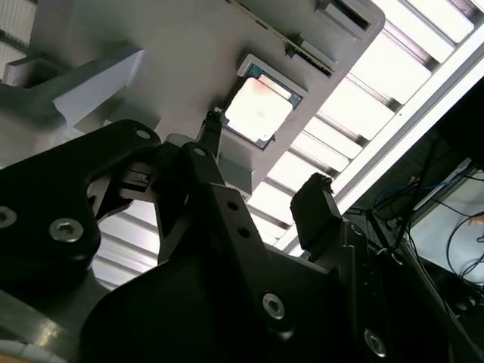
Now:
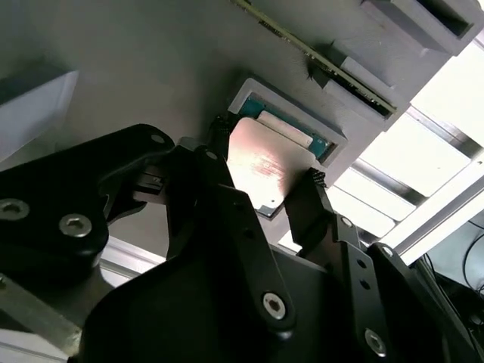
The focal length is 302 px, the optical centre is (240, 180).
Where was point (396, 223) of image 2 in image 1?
[350, 161]
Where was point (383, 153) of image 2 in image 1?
[336, 107]
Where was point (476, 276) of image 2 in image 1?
[459, 261]
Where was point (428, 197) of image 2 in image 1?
[370, 140]
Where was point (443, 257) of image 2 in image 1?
[427, 243]
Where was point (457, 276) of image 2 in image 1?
[442, 261]
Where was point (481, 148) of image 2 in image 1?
[400, 105]
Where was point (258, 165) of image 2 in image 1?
[257, 110]
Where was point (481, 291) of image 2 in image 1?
[464, 276]
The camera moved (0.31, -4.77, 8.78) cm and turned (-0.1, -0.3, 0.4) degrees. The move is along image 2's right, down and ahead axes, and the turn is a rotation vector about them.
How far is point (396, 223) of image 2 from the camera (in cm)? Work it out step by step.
In image 1: (350, 161)
Lens distortion: small
With the camera's turn undone = (350, 161) rotated by (0.1, 0.3, -0.4) degrees = (352, 160)
Parallax in y = 160 − 223 = -63 px
Pixels from centre = 160 − 180 = -20 px
Depth = (focal length × move down − pixels from centre × move ahead) / parallax = (302 × (-4.77) − (-20) × 8.78) / (-63) = (-1440.54 − (-175.6)) / (-63) = -1264.94 / (-63) = 20.1 cm
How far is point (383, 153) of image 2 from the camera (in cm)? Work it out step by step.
In image 1: (336, 107)
Lens distortion: small
With the camera's turn undone = (336, 107) rotated by (0.1, 0.3, -0.4) degrees = (337, 106)
Parallax in y = 106 − 153 = -47 px
Pixels from centre = 106 − 180 = -74 px
Depth = (focal length × move down − pixels from centre × move ahead) / parallax = (302 × (-4.77) − (-74) × 8.78) / (-47) = (-1440.54 − (-649.72)) / (-47) = -790.82 / (-47) = 16.8 cm
